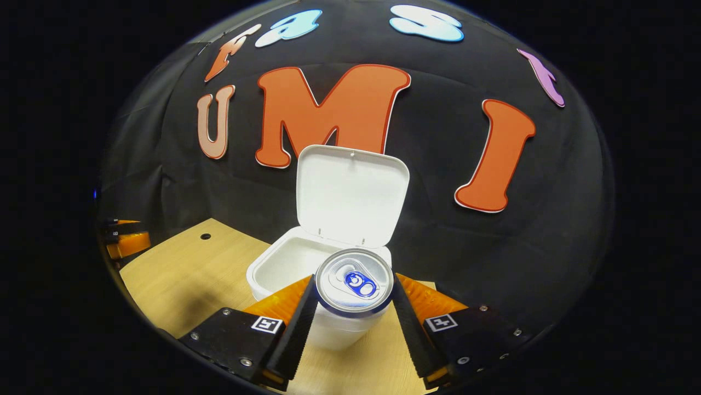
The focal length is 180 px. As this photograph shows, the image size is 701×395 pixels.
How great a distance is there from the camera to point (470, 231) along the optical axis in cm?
37.6

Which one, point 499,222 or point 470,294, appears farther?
point 470,294

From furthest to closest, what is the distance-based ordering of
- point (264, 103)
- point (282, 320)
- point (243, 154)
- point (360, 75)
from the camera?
point (243, 154) > point (264, 103) > point (360, 75) > point (282, 320)

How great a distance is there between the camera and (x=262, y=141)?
36.3 cm

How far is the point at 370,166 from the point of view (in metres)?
0.263

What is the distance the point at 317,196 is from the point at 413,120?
241 mm

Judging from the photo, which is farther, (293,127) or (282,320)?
(293,127)

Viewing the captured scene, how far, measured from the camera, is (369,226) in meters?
0.315

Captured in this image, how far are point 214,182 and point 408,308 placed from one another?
712 millimetres

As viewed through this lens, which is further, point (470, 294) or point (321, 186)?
point (470, 294)

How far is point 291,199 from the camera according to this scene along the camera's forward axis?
44.6 centimetres

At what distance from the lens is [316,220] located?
13.12 inches

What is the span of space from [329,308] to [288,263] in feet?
0.811

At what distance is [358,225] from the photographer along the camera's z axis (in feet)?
1.049

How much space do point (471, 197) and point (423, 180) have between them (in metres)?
0.130

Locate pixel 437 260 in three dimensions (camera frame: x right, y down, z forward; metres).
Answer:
(0.262, 0.203, 0.459)

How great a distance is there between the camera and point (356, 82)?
0.256 metres

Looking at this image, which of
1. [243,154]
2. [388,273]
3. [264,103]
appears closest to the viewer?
[388,273]

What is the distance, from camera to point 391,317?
388 mm

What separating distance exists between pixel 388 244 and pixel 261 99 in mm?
538

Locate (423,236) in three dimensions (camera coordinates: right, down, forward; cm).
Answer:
(18.6, 10.2, 42.0)

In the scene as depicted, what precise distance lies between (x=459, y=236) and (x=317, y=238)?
1.172 ft

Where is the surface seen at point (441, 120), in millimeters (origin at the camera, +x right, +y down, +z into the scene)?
(170, -175, 265)
